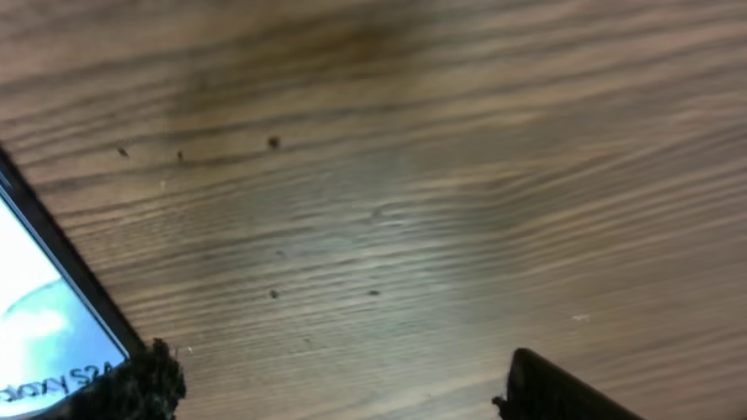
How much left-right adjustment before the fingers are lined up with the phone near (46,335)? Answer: 10.9 cm to the left, roughly.
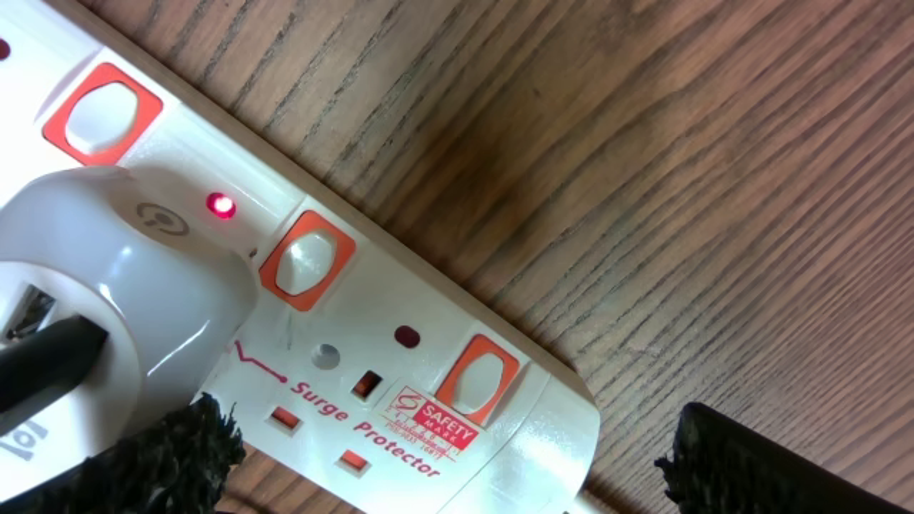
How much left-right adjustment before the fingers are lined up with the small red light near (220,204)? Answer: 5.5 cm to the left, roughly.
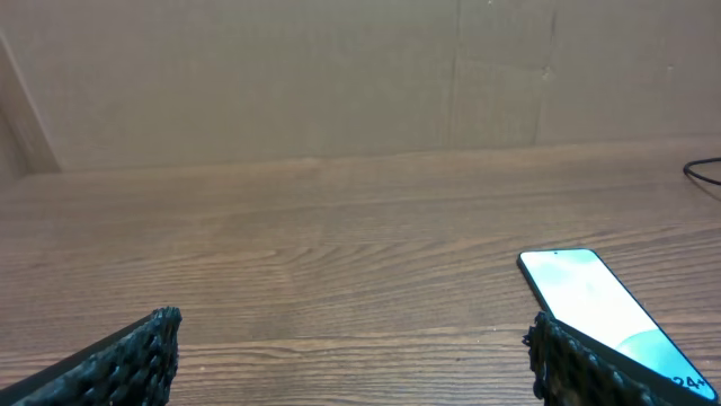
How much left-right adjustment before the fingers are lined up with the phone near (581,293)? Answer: 19.1 cm to the right, roughly.
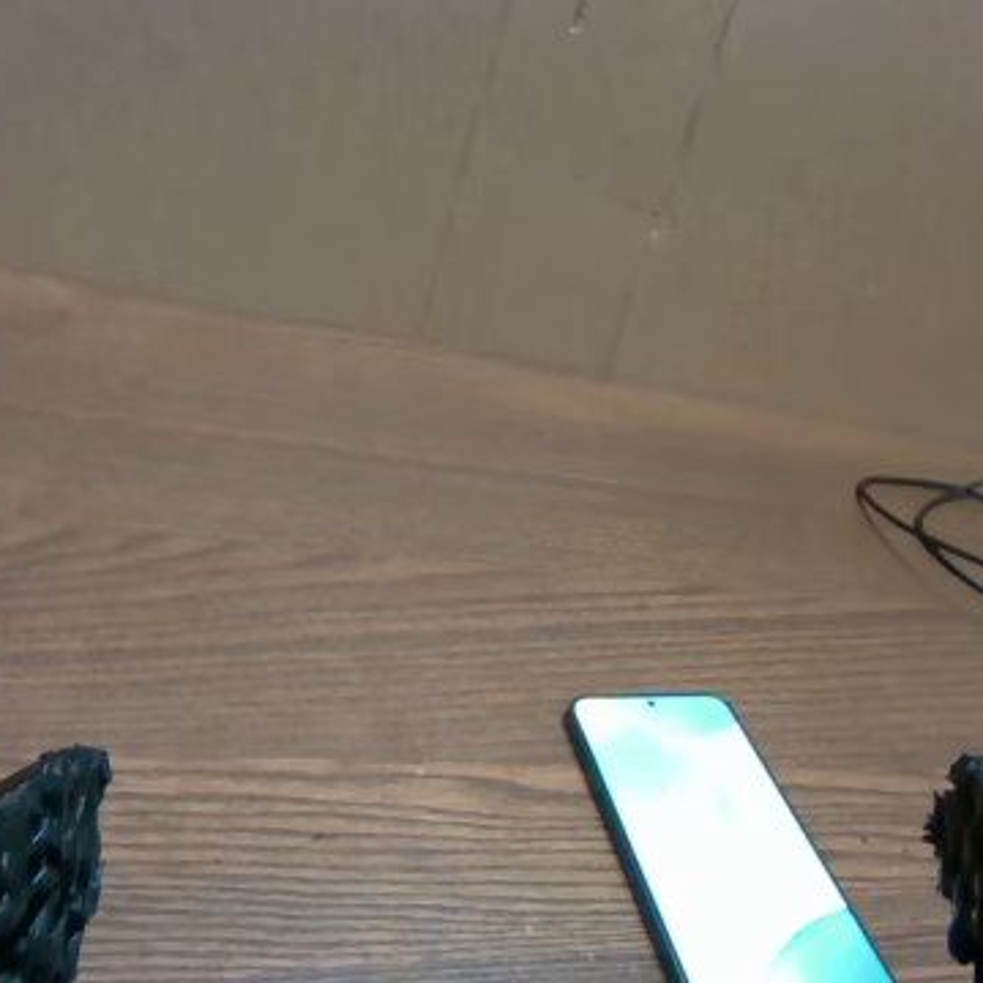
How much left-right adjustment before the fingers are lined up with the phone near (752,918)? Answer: 7.3 cm to the right, roughly.
